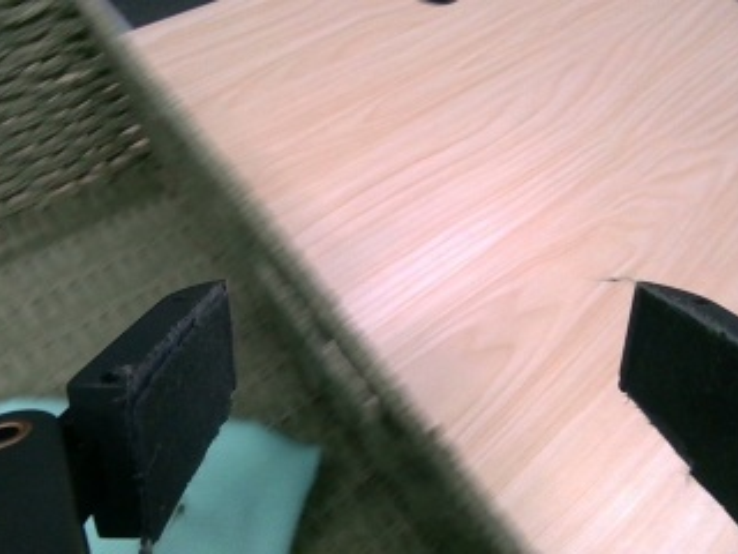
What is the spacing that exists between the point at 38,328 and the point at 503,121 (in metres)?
0.323

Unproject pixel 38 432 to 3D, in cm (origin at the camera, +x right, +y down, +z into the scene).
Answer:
(-4.1, 1.9, 6.3)

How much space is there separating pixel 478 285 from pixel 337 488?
13.7 cm

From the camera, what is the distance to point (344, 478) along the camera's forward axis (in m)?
0.234

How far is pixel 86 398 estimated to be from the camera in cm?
6.4

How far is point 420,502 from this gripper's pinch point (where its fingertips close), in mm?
103

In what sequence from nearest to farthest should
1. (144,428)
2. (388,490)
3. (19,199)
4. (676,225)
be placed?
(144,428) → (388,490) → (19,199) → (676,225)

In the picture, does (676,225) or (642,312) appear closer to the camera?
(642,312)

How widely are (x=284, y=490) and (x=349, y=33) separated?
35.0cm

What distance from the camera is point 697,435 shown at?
0.077 metres

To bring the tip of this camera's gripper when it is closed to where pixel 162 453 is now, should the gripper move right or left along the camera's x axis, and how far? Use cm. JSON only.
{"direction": "left", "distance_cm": 4.3}

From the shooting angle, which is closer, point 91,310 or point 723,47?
point 91,310

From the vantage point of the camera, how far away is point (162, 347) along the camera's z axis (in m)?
0.074

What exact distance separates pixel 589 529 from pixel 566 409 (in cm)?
5.7

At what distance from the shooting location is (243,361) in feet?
0.851

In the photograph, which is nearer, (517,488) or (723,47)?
(517,488)

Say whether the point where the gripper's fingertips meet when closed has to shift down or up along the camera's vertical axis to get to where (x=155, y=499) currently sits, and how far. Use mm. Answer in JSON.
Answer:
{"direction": "down", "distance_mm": 24}

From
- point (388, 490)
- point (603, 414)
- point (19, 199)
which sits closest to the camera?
point (388, 490)

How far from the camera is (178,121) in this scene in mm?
183

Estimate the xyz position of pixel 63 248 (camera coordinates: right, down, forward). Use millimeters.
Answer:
(-171, -16, 286)

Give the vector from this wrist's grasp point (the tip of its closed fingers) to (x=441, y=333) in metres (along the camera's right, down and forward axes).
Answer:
(0.027, 0.024, 0.165)

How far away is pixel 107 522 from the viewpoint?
0.224 ft

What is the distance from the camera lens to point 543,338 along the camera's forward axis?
280 millimetres

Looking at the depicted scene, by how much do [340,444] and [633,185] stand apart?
26.6 centimetres

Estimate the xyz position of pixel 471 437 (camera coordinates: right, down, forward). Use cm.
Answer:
(5.2, 8.1, 25.0)

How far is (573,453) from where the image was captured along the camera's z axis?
249 millimetres

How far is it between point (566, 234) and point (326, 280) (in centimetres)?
15.6
